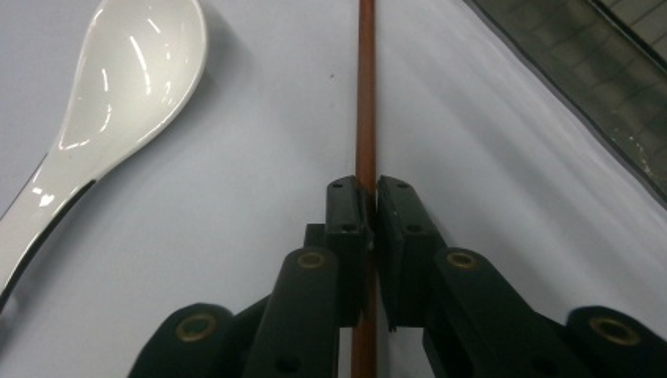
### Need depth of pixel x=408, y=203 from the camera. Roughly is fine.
Approximately 8 centimeters.

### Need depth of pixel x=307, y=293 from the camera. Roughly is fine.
Approximately 6 centimeters.

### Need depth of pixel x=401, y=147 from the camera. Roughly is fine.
Approximately 12 centimeters.

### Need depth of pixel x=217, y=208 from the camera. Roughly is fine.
Approximately 12 centimeters.

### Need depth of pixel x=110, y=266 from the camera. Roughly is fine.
Approximately 11 centimeters.

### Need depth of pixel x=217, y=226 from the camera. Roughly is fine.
Approximately 11 centimeters.

